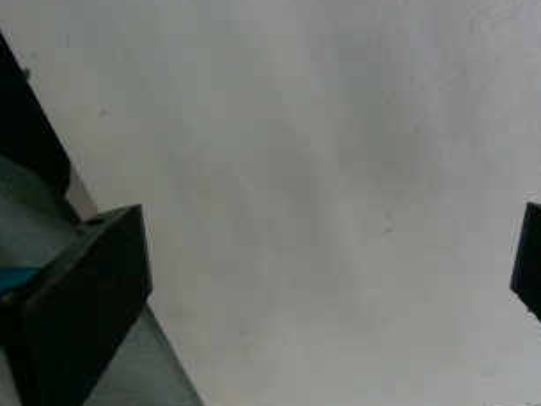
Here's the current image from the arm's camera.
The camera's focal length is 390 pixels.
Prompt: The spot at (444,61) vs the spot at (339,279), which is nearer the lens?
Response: The spot at (444,61)

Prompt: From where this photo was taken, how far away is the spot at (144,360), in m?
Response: Roughly 0.165 m

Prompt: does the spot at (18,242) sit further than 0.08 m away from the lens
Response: Yes

